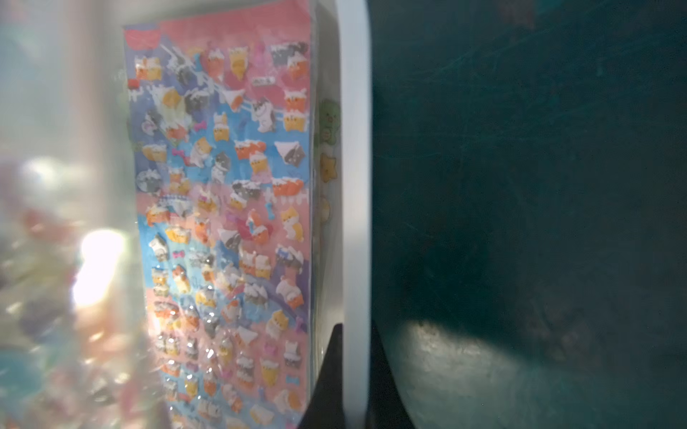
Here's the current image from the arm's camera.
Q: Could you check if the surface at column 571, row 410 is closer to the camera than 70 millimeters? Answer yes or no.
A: no
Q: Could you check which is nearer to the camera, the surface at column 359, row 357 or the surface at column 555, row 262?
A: the surface at column 359, row 357
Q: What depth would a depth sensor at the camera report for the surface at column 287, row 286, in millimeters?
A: approximately 108 millimeters
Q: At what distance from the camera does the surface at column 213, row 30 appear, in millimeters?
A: approximately 94 millimeters
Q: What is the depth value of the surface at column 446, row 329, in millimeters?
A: approximately 110 millimeters
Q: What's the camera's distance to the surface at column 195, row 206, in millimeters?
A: approximately 110 millimeters
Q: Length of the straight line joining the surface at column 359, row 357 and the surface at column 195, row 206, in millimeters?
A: approximately 94 millimeters
